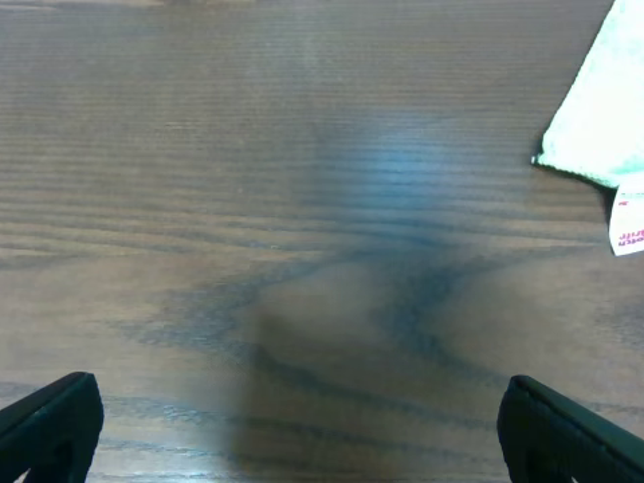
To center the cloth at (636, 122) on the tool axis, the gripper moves 185 millimetres right and 28 millimetres up.
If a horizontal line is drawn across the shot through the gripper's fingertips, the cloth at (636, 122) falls above it.
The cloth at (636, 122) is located 252 millimetres from the end effector's fingertips.
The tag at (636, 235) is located 205 millimetres from the end effector's fingertips.
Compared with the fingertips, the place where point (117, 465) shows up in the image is lower.
